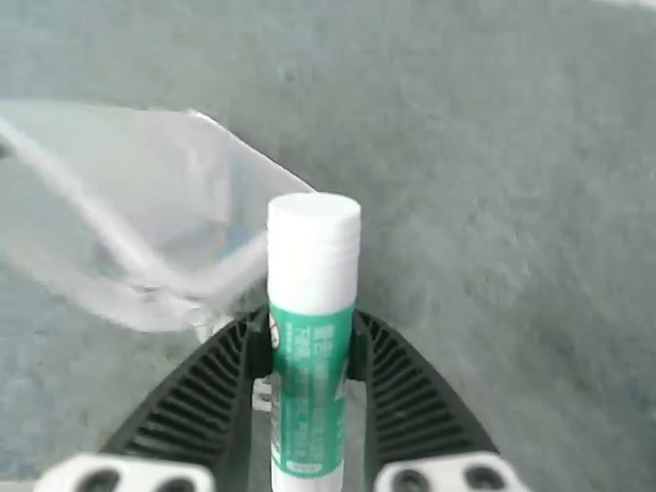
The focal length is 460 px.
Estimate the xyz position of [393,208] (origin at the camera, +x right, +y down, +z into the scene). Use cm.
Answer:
(4.1, -2.8, 33.9)

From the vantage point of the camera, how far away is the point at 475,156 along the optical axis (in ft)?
1.136

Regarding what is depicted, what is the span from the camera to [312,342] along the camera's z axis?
118mm

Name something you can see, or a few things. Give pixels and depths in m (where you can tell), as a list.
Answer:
- glue stick [310,309]: 0.116 m
- pouch [155,227]

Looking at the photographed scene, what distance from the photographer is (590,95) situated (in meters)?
0.353

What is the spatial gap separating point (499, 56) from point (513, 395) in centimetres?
26.7

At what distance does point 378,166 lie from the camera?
0.357m

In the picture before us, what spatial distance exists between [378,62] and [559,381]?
28.6 cm

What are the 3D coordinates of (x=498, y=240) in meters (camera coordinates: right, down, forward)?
(0.110, -0.004, 0.317)

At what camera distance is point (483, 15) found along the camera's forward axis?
0.400 metres

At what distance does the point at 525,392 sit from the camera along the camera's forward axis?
0.922ft

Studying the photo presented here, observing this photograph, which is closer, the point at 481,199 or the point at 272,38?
the point at 481,199

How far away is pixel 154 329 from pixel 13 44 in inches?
14.68

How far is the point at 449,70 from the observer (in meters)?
0.384

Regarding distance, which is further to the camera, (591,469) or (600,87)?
(600,87)

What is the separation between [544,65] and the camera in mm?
371

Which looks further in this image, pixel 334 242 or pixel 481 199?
pixel 481 199

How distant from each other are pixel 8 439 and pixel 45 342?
0.223ft
